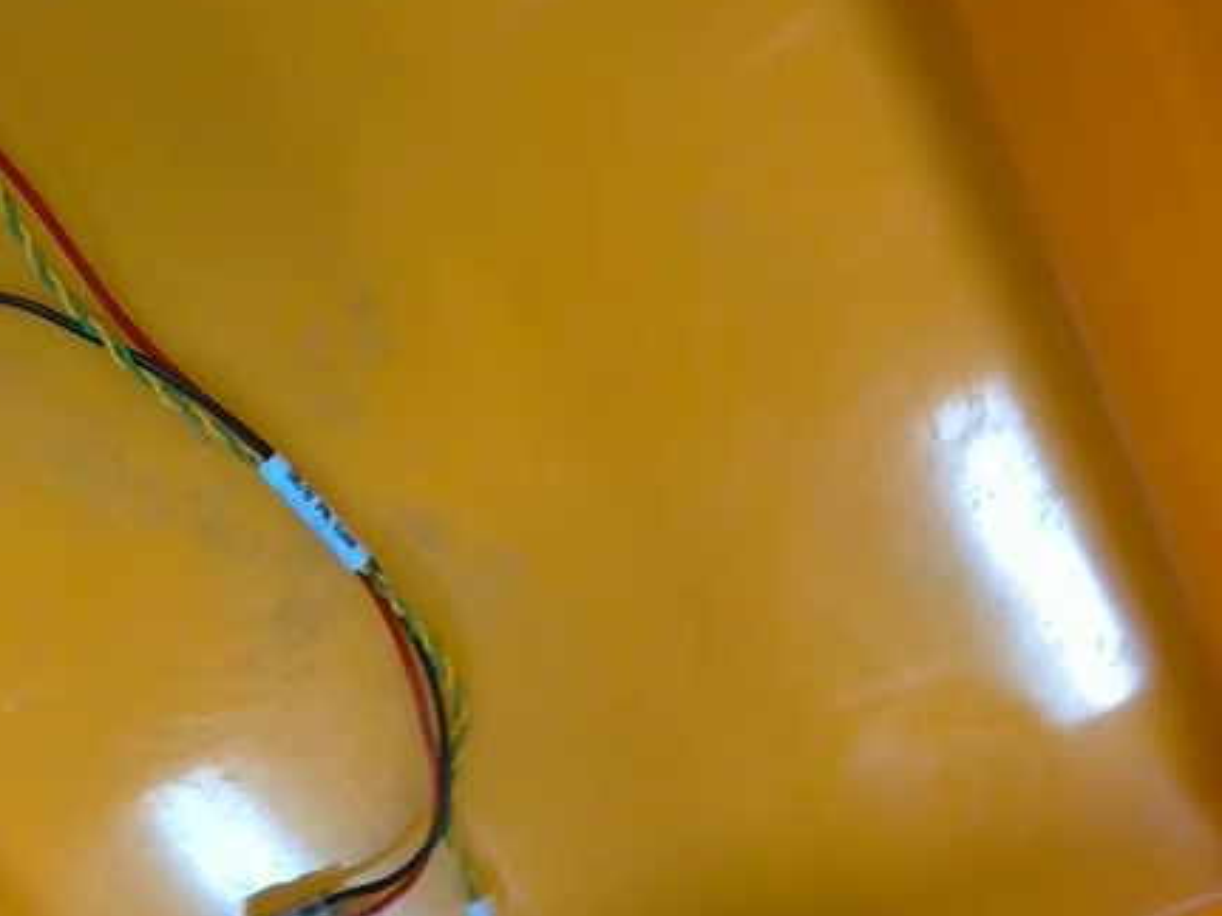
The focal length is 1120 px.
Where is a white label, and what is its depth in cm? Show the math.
Location: (279, 475)
Edge pixels: (267, 460), (364, 564)
Size in pixels = sqrt((364 - 267)**2 + (564 - 460)**2) = 142 px
True size ~ 2.5 cm
Distance from the camera = focal length * true size / size in pixels = 1120 * 2.5 / 142 = 19.7 cm
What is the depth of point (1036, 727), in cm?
20.1
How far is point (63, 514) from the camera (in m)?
0.197
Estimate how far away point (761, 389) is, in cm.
18.2
